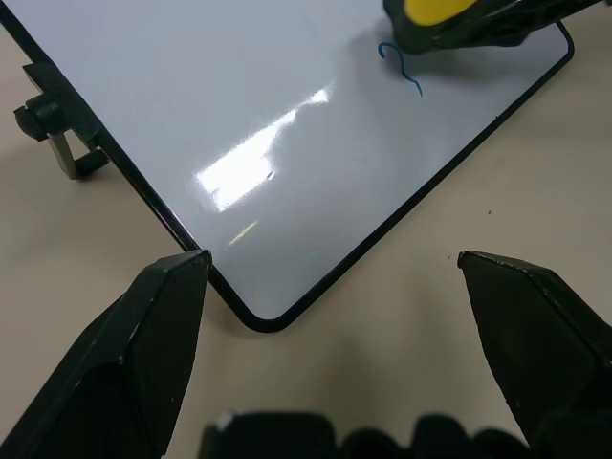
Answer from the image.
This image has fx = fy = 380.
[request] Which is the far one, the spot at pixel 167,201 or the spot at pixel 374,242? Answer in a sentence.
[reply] Seen from the camera, of the spot at pixel 167,201 and the spot at pixel 374,242 the further one is the spot at pixel 374,242.
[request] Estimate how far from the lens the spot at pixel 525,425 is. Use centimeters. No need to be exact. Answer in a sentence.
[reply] The z-distance from the camera to the spot at pixel 525,425 is 8 cm.
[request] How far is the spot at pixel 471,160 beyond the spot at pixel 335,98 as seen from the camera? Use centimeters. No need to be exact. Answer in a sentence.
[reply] The extra depth of the spot at pixel 471,160 over the spot at pixel 335,98 is 3 cm.
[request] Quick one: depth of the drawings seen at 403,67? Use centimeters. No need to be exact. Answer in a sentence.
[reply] From the viewpoint of this photo, the drawings seen at 403,67 are 17 cm away.
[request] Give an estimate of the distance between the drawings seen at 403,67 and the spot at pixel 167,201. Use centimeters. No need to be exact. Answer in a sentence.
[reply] The 3D distance between the drawings seen at 403,67 and the spot at pixel 167,201 comes to 12 cm.
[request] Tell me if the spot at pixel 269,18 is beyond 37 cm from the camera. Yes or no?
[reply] No
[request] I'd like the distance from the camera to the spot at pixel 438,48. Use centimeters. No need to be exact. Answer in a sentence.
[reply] The spot at pixel 438,48 is at a depth of 15 cm.
